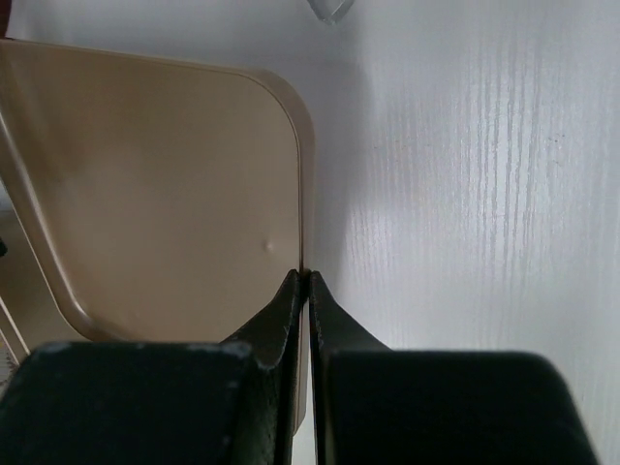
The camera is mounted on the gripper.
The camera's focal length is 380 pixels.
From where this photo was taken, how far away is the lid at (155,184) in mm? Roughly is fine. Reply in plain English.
Judging by eye, the lid at (155,184) is 182 mm from the camera.
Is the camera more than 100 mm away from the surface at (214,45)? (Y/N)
Y
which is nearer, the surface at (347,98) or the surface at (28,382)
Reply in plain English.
Comparing the surface at (347,98) with the surface at (28,382), the nearer to the camera is the surface at (28,382).
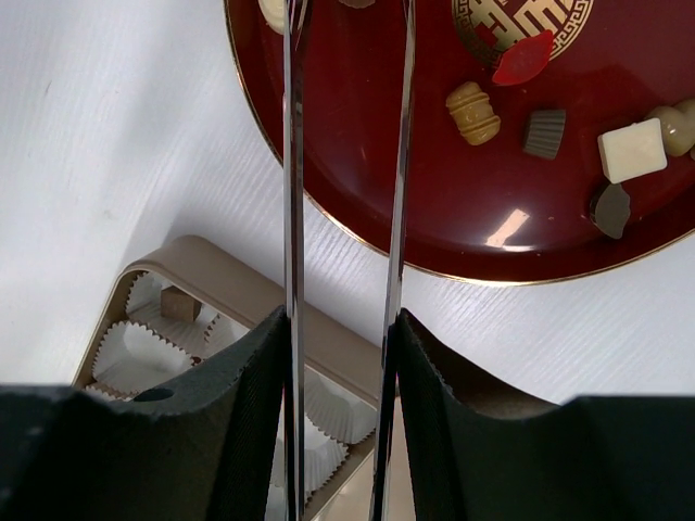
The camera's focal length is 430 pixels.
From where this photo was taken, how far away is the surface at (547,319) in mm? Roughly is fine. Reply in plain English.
Judging by eye, the surface at (547,319) is 273 mm from the camera.
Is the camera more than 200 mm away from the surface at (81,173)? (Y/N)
Y
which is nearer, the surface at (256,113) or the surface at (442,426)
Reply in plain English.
Comparing the surface at (256,113) with the surface at (442,426), the nearer to the camera is the surface at (442,426).
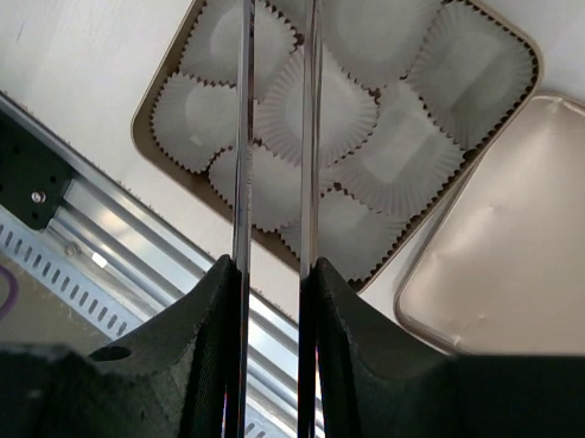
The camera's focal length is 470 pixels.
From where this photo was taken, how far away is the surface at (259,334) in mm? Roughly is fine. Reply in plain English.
Judging by eye, the surface at (259,334) is 381 mm from the camera.
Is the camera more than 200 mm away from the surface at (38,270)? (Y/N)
Y
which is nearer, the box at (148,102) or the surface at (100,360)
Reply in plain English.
Comparing the box at (148,102) with the surface at (100,360), the nearer to the camera is the surface at (100,360).
